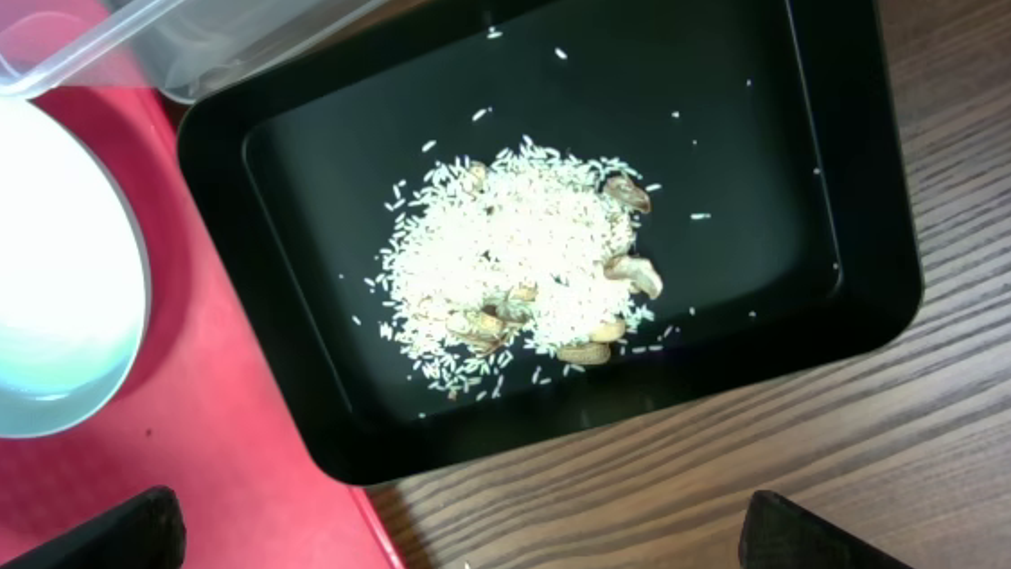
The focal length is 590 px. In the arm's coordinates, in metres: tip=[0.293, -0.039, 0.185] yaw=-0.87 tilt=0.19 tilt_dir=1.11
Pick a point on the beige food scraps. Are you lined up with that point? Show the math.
Beige food scraps: pixel (519, 268)
Where the gripper would land: (494, 279)
Error right in the image ≈ 0.012 m
Error up in the image ≈ 0.005 m
Image right, in the arm's axes = (cos(yaw), sin(yaw)) = (cos(-0.87), sin(-0.87)) = (0.645, -0.764)
Image up, in the arm's axes = (-sin(yaw), cos(yaw)) = (0.764, 0.645)
Move = error right * image right + error up * image up = 0.012 * (0.645, -0.764) + 0.005 * (0.764, 0.645) = (0.012, -0.006) m
Target = tip + move = (0.293, -0.039) + (0.012, -0.006) = (0.305, -0.045) m
Length of the move = sqrt(0.012^2 + (-0.006)^2) = 0.013 m
Lined up (within 0.02 m)? 0.013 < 0.02, so yes
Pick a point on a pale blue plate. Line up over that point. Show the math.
Pale blue plate: pixel (0, 268)
Where the gripper would land: (494, 279)
Error right in the image ≈ -0.259 m
Error up in the image ≈ -0.001 m
Image right, in the arm's axes = (cos(yaw), sin(yaw)) = (cos(-0.87), sin(-0.87)) = (0.645, -0.764)
Image up, in the arm's axes = (-sin(yaw), cos(yaw)) = (0.764, 0.645)
Move = error right * image right + error up * image up = -0.259 * (0.645, -0.764) + (-0.001) * (0.764, 0.645) = (-0.168, 0.197) m
Target = tip + move = (0.293, -0.039) + (-0.168, 0.197) = (0.125, 0.158) m
Length of the move = sqrt((-0.168)^2 + 0.197^2) = 0.259 m
Lined up before the move (within 0.02 m)? 0.259 >= 0.02, so no
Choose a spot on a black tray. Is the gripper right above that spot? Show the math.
Black tray: pixel (791, 196)
Where the gripper would land: (494, 279)
Error right in the image ≈ 0.131 m
Error up in the image ≈ 0.041 m
Image right, in the arm's axes = (cos(yaw), sin(yaw)) = (cos(-0.87), sin(-0.87)) = (0.645, -0.764)
Image up, in the arm's axes = (-sin(yaw), cos(yaw)) = (0.764, 0.645)
Move = error right * image right + error up * image up = 0.131 * (0.645, -0.764) + 0.041 * (0.764, 0.645) = (0.116, -0.074) m
Target = tip + move = (0.293, -0.039) + (0.116, -0.074) = (0.409, -0.113) m
Length of the move = sqrt(0.116^2 + (-0.074)^2) = 0.138 m
Lined up (within 0.02 m)? 0.138 >= 0.02, so no
